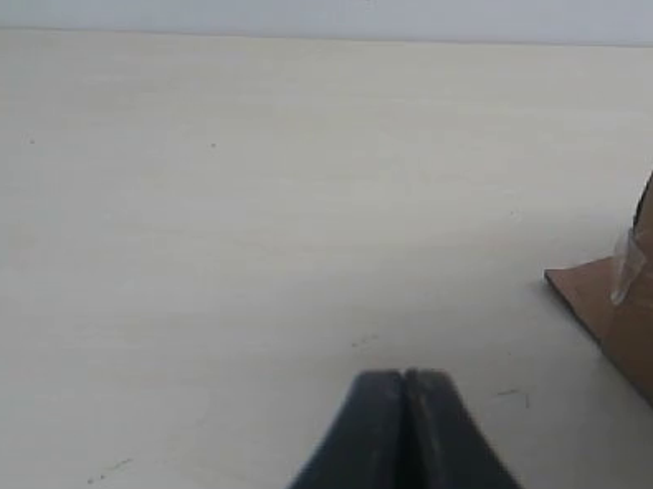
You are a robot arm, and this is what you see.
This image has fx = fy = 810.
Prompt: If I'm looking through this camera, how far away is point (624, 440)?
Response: Somewhere near 32.3 cm.

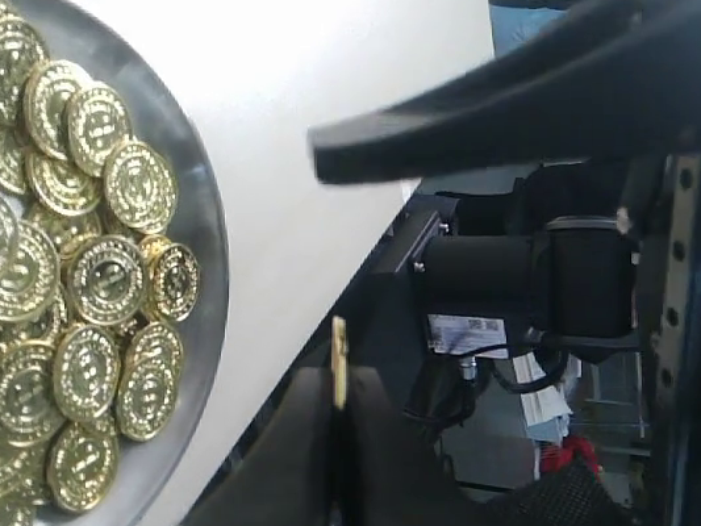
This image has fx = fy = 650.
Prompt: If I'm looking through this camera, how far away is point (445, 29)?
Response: Somewhere near 66.3 cm.

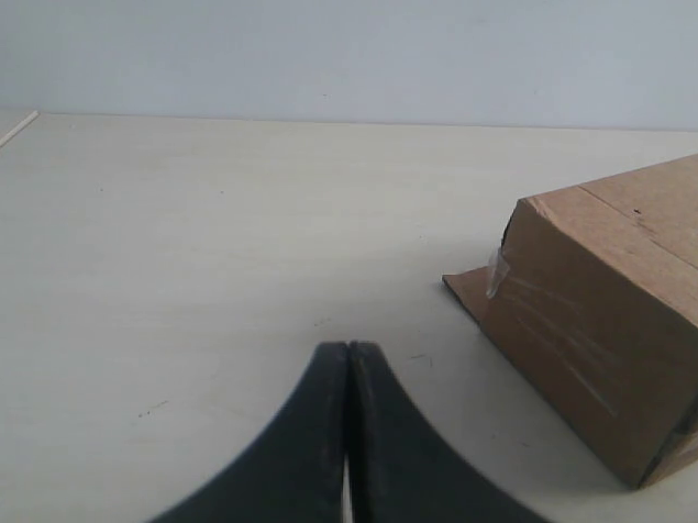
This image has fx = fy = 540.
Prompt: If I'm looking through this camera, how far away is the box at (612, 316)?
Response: Somewhere near 27.2 cm.

